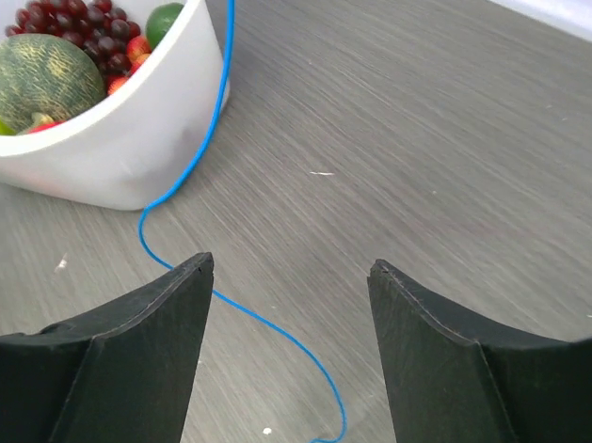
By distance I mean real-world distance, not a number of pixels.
spatial distance point 392,200 to point 63,119	37cm
farther one between point 392,200 and point 325,335	point 392,200
farther from lens, point 554,372 or point 220,272	point 220,272
